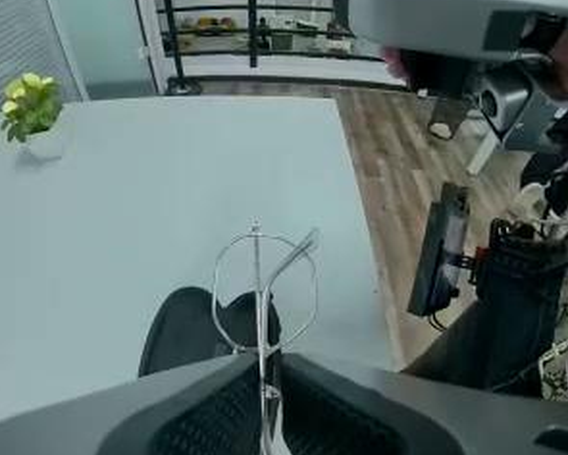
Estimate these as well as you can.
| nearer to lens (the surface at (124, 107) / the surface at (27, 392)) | the surface at (27, 392) |
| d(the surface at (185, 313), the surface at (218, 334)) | 41 mm |
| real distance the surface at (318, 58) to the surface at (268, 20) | 526 mm |
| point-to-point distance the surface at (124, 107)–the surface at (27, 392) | 556 mm |
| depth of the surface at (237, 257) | 361 mm |
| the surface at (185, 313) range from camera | 288 mm |
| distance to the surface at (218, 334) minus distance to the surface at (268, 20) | -1533 mm |
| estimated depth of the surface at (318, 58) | 2151 mm |
